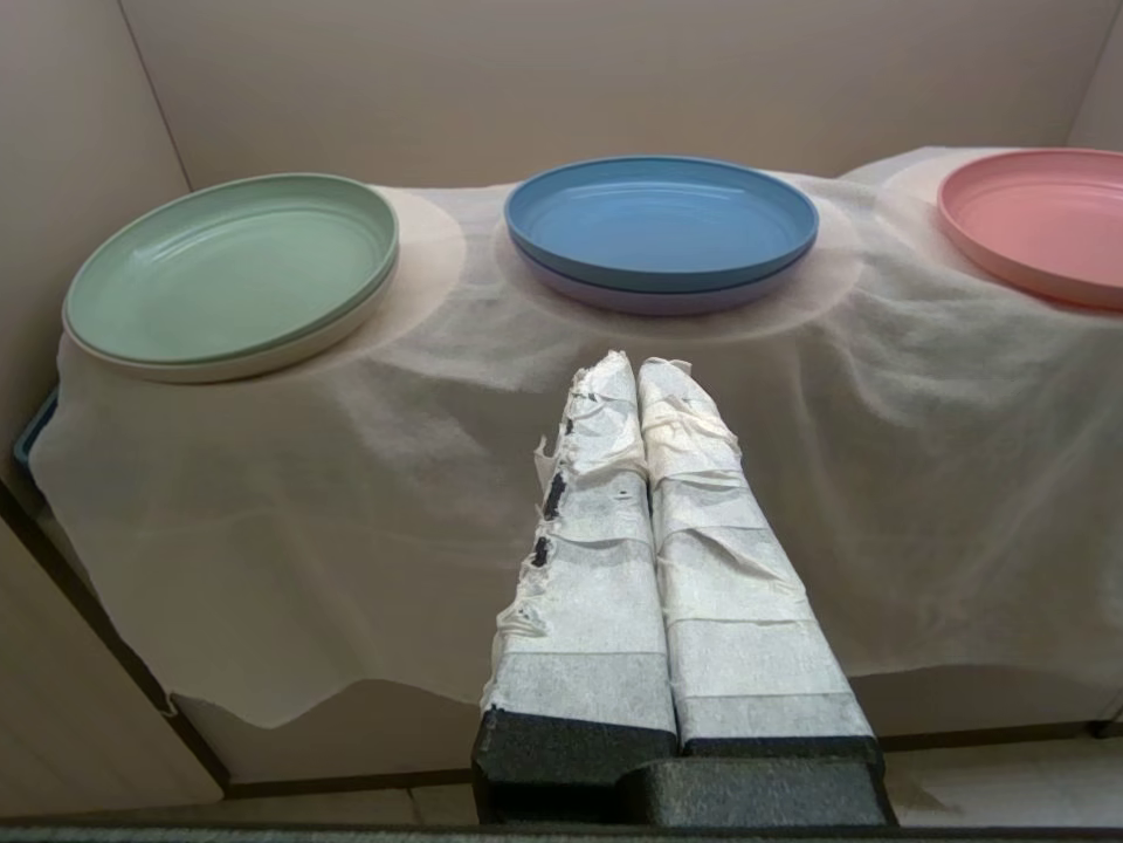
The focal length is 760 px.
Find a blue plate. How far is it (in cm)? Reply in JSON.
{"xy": [656, 224], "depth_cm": 51.0}
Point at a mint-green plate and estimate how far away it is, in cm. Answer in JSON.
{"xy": [246, 265], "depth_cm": 48.0}
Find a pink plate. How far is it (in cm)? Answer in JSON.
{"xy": [1118, 232], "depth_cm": 49.5}
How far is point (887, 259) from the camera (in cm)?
47.2
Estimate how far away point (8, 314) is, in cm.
43.5
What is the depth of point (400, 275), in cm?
47.5
